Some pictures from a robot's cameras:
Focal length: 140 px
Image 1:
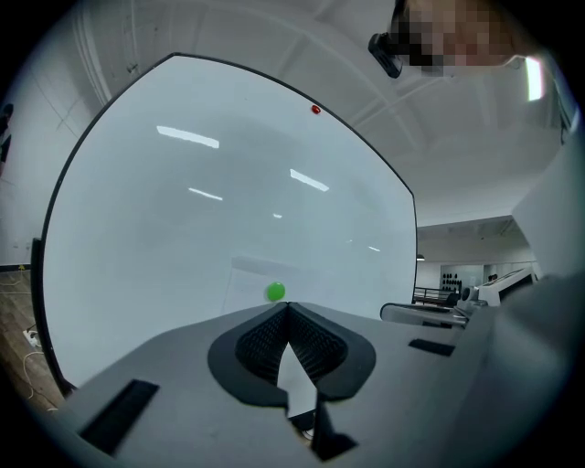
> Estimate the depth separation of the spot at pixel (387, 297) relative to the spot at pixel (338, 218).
7.9 cm.
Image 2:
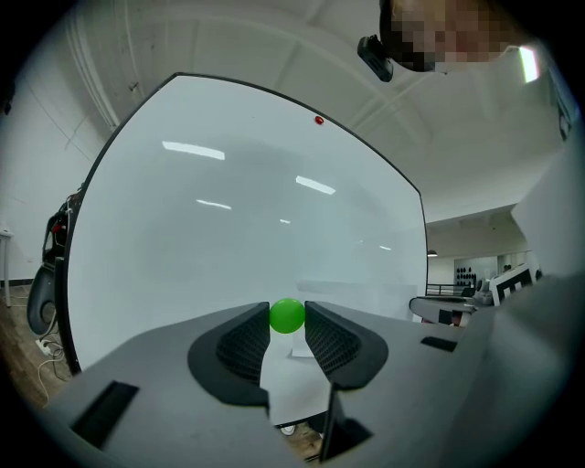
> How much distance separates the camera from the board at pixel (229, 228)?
20.8 cm.
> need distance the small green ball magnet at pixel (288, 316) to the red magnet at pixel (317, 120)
46.9 cm.
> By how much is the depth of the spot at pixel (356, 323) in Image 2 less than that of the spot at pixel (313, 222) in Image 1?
19.3 cm.
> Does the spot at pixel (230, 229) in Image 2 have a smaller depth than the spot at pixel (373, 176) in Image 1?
Yes.
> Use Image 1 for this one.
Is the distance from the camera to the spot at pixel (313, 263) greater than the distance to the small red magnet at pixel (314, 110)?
No.
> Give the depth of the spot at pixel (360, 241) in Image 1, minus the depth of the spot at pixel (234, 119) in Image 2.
8.7 cm.
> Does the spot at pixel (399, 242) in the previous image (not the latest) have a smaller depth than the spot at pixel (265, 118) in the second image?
No.
